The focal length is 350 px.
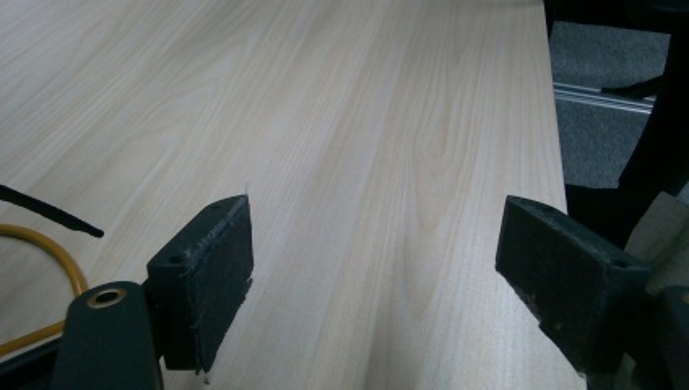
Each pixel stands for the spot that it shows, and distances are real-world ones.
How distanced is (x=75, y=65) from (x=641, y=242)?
46.3cm

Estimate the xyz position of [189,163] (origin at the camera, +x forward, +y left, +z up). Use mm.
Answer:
(207, 92, 19)

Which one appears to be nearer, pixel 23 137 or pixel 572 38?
pixel 23 137

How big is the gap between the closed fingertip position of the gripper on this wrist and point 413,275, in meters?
0.063

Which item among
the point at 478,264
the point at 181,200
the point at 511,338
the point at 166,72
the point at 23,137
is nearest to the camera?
the point at 511,338

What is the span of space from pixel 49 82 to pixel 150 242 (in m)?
0.179

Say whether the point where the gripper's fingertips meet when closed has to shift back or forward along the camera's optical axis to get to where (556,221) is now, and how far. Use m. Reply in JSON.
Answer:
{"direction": "back", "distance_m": 0.033}

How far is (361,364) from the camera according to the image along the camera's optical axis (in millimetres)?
142

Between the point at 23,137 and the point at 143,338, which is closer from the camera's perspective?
the point at 143,338

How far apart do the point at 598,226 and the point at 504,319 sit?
260 mm

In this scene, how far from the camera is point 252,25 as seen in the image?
0.979 ft

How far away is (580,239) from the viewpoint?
0.237 feet

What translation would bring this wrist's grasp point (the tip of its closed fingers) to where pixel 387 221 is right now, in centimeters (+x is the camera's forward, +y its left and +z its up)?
(6.8, -1.2, -0.6)

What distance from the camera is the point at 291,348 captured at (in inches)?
5.75

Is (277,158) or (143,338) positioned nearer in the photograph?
(143,338)

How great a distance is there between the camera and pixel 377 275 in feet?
0.539

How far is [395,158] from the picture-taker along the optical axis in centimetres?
20.6

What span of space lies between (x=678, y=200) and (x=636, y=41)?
1631mm

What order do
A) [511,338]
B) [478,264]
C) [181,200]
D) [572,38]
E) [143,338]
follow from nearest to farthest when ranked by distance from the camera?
[143,338] < [511,338] < [478,264] < [181,200] < [572,38]

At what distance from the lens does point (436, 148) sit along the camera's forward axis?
21.0cm

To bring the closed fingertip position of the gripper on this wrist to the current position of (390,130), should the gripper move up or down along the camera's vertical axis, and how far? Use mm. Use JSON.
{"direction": "up", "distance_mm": 48}

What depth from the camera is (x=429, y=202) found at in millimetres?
188

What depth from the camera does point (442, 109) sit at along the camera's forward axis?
23.1 centimetres

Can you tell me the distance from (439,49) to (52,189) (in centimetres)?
27.3

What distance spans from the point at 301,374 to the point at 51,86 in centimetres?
27.1

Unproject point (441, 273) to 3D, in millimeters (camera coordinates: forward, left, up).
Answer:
(164, -45, -37)

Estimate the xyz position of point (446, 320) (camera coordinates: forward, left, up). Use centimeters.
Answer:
(15.1, -4.4, -5.4)
